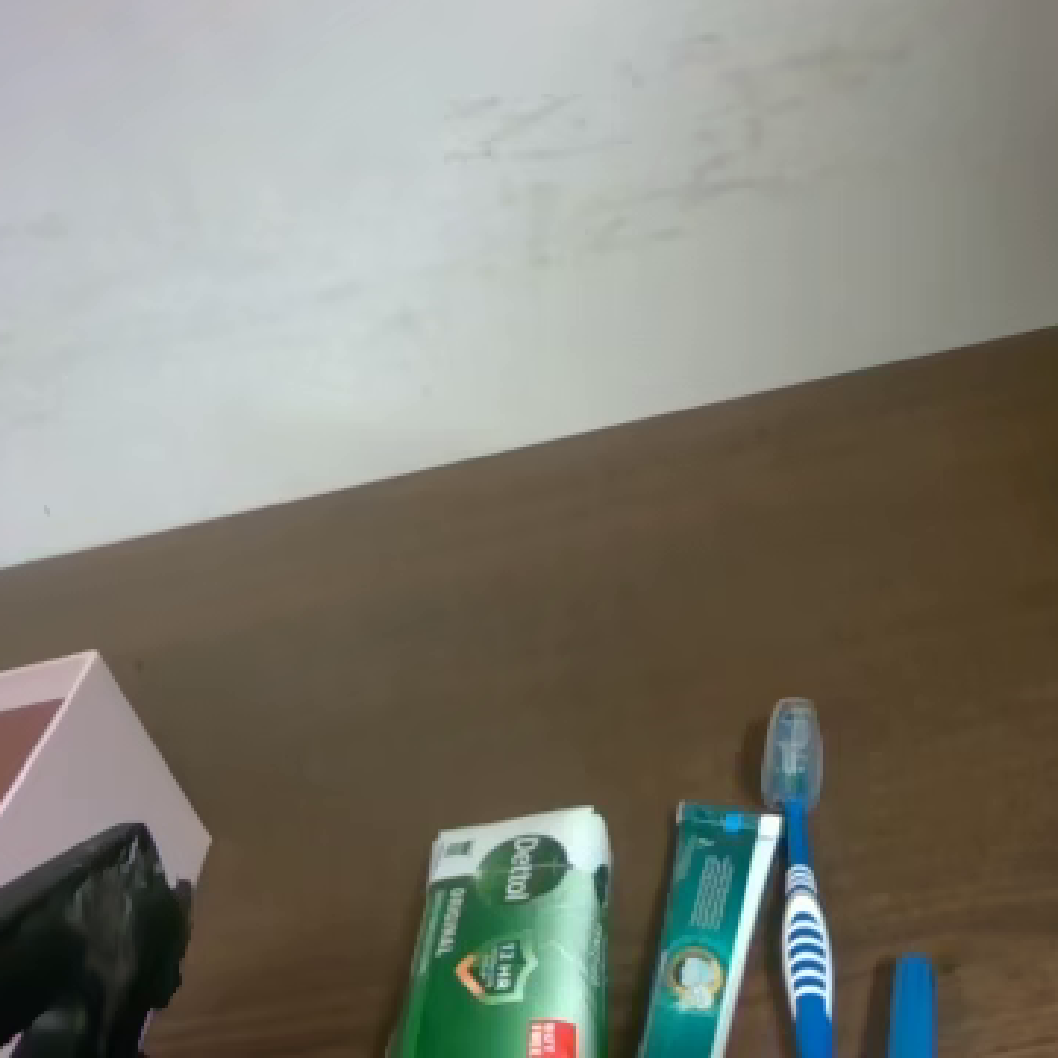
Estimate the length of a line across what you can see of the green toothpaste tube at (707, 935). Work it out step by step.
True size ≈ 2.4 cm
Opposite edges: (662, 928), (749, 942)
Size in the image = √((749 − 662)² + (942 − 928)²) = 88 px
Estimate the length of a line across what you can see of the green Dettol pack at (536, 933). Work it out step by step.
True size ≈ 5.2 cm
Opposite edges: (422, 930), (604, 936)
Size in the image = √((604 − 422)² + (936 − 930)²) = 182 px
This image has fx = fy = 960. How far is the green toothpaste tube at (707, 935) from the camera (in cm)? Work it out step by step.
Distance from the camera = focal length × true size ÷ size in the image = 960 × 2.4 ÷ 88 = 26.2 cm
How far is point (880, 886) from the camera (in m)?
0.285
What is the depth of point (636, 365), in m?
0.613
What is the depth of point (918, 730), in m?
0.337
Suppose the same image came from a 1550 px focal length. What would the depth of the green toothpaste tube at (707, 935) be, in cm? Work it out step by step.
Distance from the camera = focal length × true size ÷ size in the image = 1550 × 2.4 ÷ 88 = 42.3 cm
